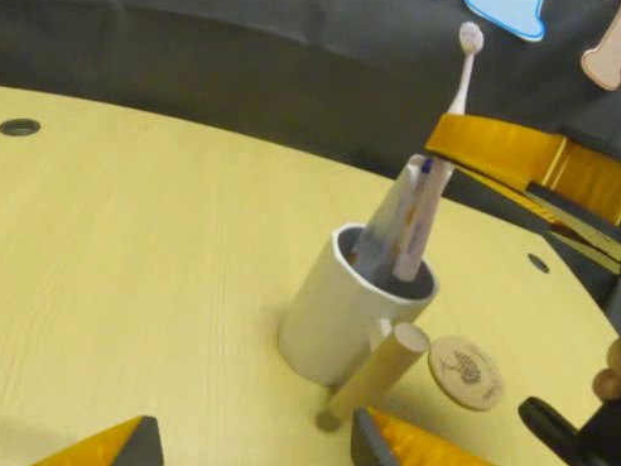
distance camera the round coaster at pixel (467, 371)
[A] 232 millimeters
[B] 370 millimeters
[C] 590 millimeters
B
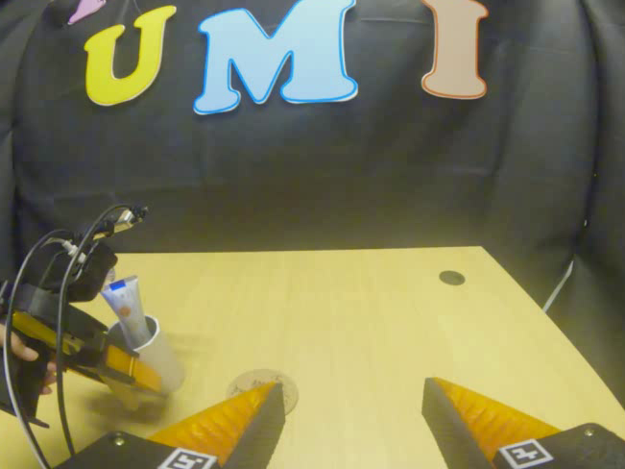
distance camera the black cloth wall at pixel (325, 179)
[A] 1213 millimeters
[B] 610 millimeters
B
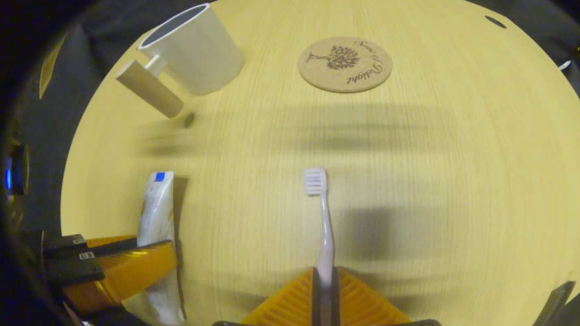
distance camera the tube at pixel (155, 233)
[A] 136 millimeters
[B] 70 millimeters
A
